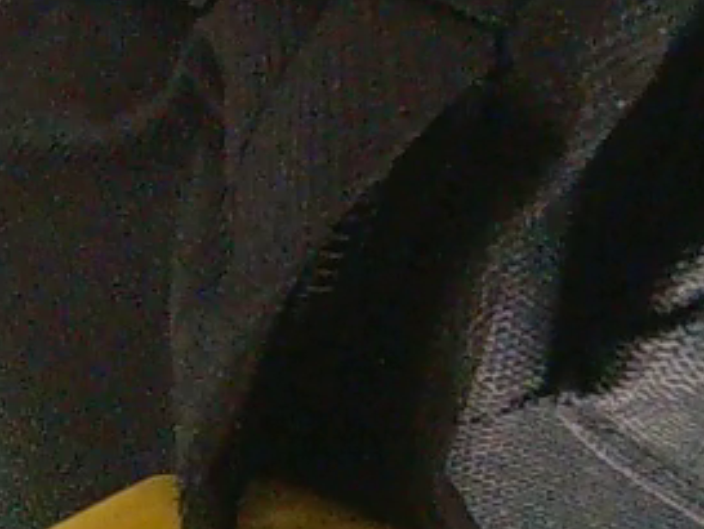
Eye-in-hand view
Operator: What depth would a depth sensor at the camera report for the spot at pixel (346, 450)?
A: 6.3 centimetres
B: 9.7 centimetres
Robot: B: 9.7 centimetres
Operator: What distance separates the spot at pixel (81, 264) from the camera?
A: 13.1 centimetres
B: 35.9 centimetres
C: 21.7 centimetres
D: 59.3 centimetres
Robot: A: 13.1 centimetres
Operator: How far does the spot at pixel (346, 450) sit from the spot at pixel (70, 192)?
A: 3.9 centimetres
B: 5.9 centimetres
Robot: B: 5.9 centimetres
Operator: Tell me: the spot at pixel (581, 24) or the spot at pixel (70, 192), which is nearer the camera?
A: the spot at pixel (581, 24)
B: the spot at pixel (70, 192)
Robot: A: the spot at pixel (581, 24)
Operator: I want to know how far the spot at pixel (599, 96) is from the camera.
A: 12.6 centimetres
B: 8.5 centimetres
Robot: B: 8.5 centimetres
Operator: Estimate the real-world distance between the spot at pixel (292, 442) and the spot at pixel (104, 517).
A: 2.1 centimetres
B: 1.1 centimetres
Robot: A: 2.1 centimetres
